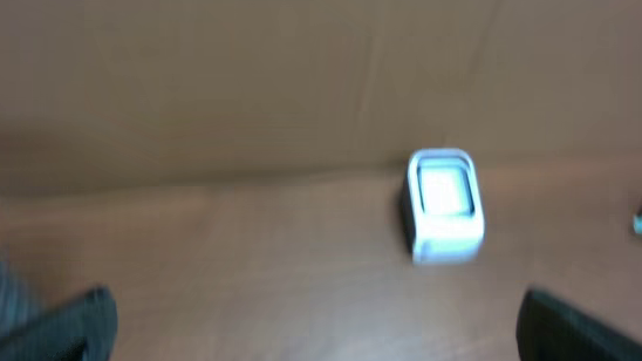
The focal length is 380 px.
Q1. From the camera's point of view, which is nearer: the surface at (89,175) or the surface at (87,6)?
A1. surface at (87,6)

Q2. Has the surface at (639,213) got more than 1000 mm of space between it and the camera? (Y/N)
A2. N

Q3. is the surface at (318,106) closer than 900 mm to the camera
(Y/N)
A3. Y

Q4. Looking at this photo, is the surface at (93,191) or the surface at (19,130) farther from where the picture was taken?
A4. surface at (93,191)

Q5. Range to the surface at (606,48)? Use millimeters. Just the number.
A5. 503

